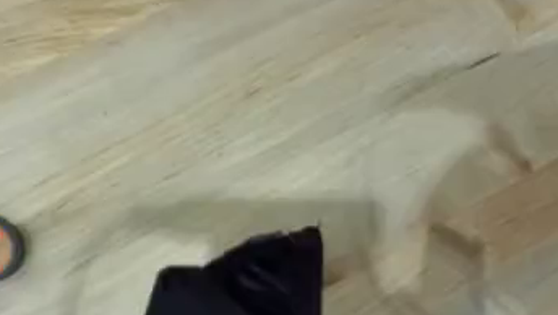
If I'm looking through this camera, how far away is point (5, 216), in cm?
That's 40.6 cm.
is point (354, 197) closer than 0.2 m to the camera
No
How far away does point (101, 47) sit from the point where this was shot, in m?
Estimated at 0.431 m.
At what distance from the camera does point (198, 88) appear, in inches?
It's about 16.8 in away.
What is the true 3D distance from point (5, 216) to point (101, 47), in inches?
Somewhere around 5.2 in.
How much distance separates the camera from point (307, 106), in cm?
About 42.8 cm.
